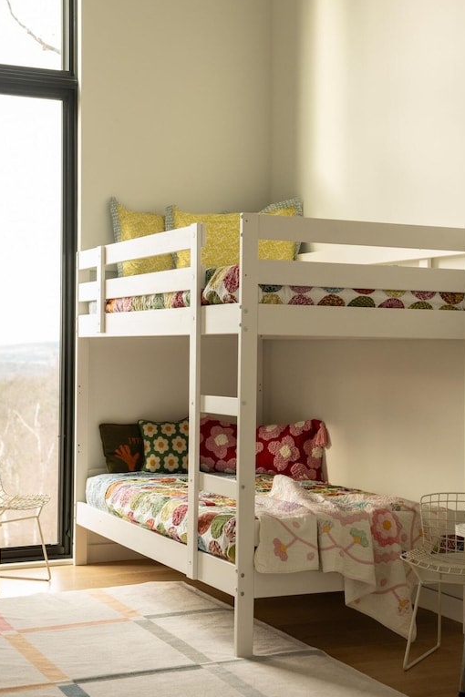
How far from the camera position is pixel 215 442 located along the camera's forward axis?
4.59 m

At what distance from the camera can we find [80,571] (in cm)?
450

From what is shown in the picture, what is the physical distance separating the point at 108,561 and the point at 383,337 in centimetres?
203

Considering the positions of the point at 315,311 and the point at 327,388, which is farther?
the point at 327,388

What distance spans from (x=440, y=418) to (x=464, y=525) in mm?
1071

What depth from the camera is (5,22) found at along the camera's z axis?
466cm

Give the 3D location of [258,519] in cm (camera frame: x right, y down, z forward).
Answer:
(8, 54, 319)

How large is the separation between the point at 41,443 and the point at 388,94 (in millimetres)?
2199

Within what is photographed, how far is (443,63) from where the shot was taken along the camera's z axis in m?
3.73

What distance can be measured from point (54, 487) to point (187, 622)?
1397 millimetres

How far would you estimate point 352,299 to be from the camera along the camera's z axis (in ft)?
10.7

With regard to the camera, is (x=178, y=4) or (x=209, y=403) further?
(x=178, y=4)

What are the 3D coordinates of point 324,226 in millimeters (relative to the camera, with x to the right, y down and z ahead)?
(293, -390, 3235)

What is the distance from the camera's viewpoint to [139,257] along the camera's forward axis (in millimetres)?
3970

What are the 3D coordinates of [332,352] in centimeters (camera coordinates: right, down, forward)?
(44, 2, 446)

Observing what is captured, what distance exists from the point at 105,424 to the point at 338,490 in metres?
1.25

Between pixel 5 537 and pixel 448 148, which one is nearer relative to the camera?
pixel 448 148

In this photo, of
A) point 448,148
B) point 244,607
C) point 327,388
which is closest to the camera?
point 244,607

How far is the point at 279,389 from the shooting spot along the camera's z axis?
491 cm

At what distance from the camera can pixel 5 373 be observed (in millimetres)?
4620

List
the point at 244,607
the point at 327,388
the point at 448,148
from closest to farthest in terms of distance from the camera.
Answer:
the point at 244,607
the point at 448,148
the point at 327,388

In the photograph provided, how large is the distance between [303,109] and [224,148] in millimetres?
457

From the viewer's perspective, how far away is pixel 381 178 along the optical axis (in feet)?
13.6
